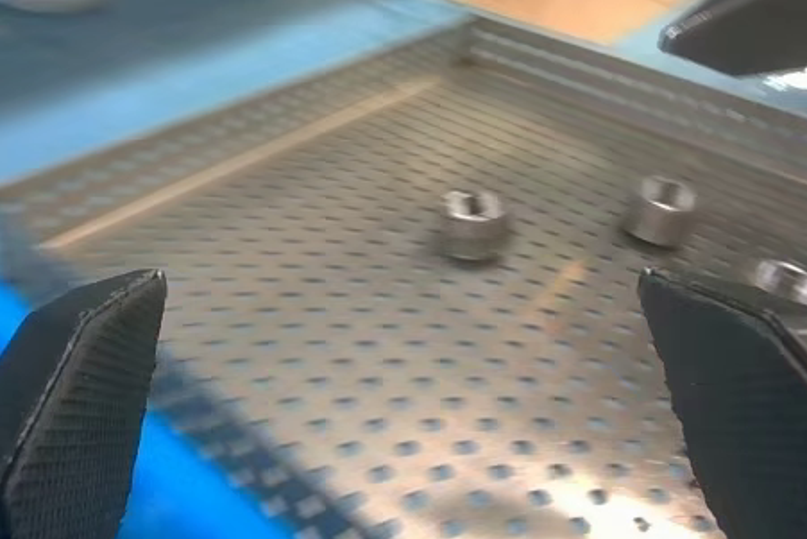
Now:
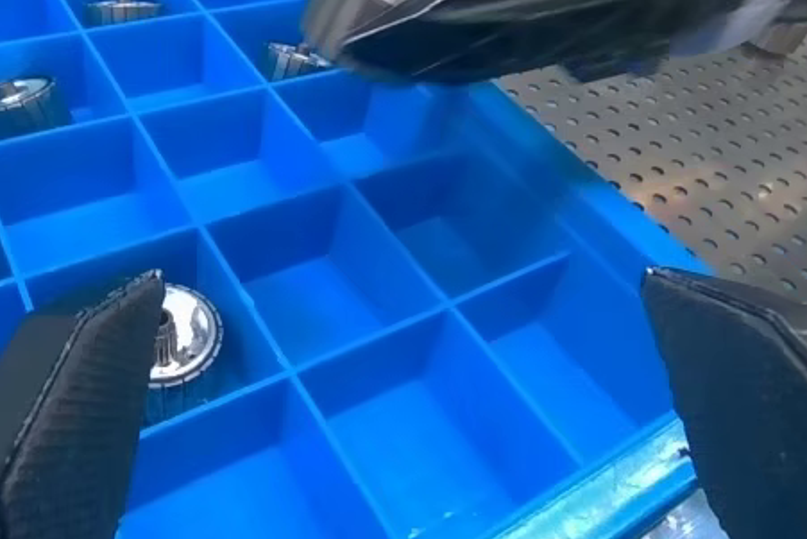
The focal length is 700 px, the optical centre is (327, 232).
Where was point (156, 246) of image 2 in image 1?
out of view
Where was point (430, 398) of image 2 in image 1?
out of view
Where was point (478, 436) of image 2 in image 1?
out of view
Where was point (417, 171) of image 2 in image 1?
out of view
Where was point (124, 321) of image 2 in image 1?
on the gripper
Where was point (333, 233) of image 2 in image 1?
out of view
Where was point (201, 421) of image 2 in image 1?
out of view
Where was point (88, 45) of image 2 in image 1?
out of view
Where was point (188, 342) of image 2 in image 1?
out of view
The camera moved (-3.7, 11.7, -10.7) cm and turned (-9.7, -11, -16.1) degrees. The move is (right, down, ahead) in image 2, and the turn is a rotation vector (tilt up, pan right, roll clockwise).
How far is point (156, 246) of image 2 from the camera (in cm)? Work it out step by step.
Match in image 1: out of view, so can't triangulate
Depth ~ 20.7 cm
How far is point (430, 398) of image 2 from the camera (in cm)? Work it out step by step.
Match in image 1: out of view, so can't triangulate
Depth ~ 21.6 cm
